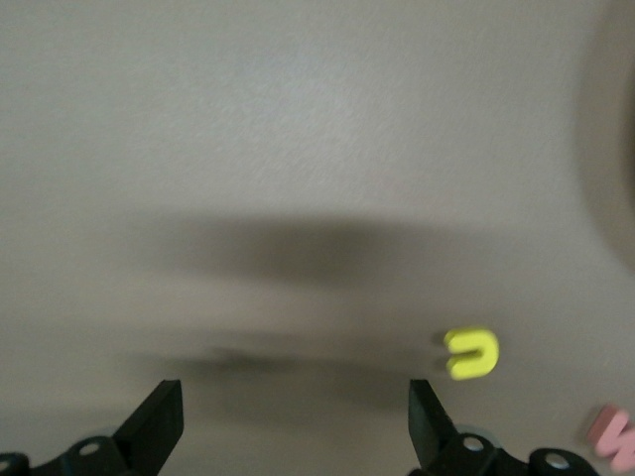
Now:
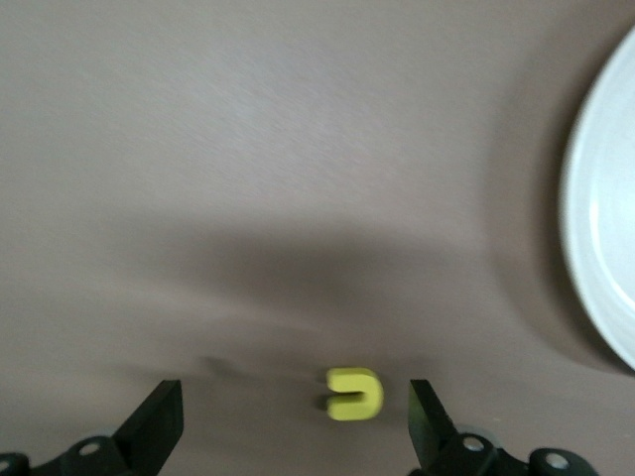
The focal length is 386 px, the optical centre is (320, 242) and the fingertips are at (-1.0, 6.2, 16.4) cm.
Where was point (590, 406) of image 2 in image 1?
out of view
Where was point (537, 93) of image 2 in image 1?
[623, 38]
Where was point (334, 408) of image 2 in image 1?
[456, 367]
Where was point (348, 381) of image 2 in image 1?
[467, 340]
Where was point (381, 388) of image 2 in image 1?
[498, 342]
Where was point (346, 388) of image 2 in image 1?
[465, 346]
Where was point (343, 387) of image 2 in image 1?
[462, 346]
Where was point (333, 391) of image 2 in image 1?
[450, 353]
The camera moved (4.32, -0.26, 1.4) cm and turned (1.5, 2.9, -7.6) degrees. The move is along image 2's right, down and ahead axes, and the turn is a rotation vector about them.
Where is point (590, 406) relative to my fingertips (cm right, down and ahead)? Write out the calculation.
Same point in image 1: out of view, so can't triangulate
Depth ≈ 19.9 cm
Right of the camera ≈ 14.1 cm
Down from the camera ≈ 8.6 cm
From the fingertips = (right, down, depth) - fingertips = (14.1, 8.6, 19.9) - (-1.0, 6.2, 16.4) = (15.1, 2.4, 3.5) cm
Would the fingertips close on that exact spot? no
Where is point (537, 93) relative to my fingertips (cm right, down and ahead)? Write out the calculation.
Same point in image 1: (623, 38)
Lens distortion: small
With the camera's turn undone = (623, 38) rotated by (-1.5, -2.9, 7.6) degrees = (611, 96)
Shift in x = 611 - 537 = 74 px
Pixels from centre = 611 - 320 = 291 px
Depth = (focal length × move right - pixels from centre × move ahead) / shift = (386 × 4.32 - 291 × 1.4) / 74 = (1667.52 - 407.4) / 74 = 1260.12 / 74 = 17.0 cm
Right of the camera = (x - centre x) × depth / focal length = (537 - 320) × 17.0 / 386 = 9.6 cm
Down from the camera = (y - centre y) × depth / focal length = (93 - 242) × 17.0 / 386 = -6.6 cm
From the fingertips = (right, down, depth) - fingertips = (9.6, -6.6, 17.0) - (-1.0, 6.2, 16.4) = (10.6, -12.8, 0.6) cm
Would the fingertips close on that exact spot? no
